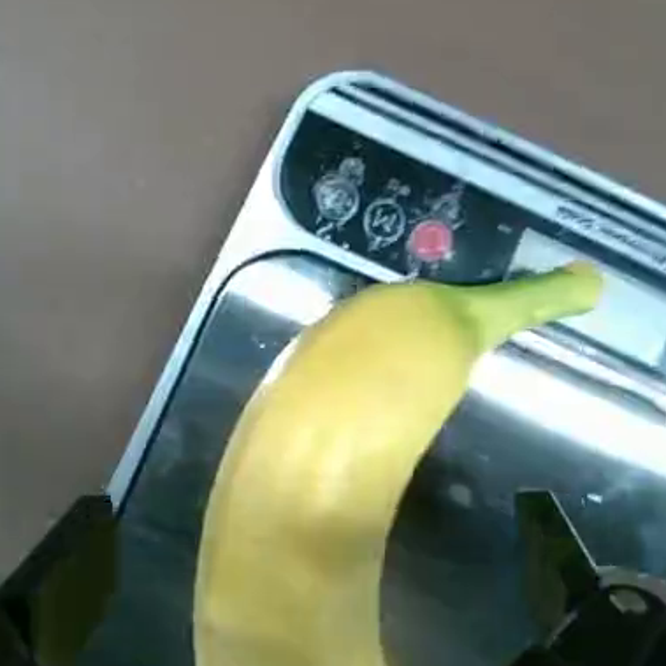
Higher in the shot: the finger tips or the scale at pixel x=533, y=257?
the scale at pixel x=533, y=257
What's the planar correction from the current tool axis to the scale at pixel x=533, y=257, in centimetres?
right: 5.9 centimetres, up: 5.0 centimetres
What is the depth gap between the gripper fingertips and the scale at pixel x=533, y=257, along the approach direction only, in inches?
1.9 inches
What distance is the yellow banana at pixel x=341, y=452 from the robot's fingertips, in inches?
1.0 inches
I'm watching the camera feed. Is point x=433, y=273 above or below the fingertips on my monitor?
above
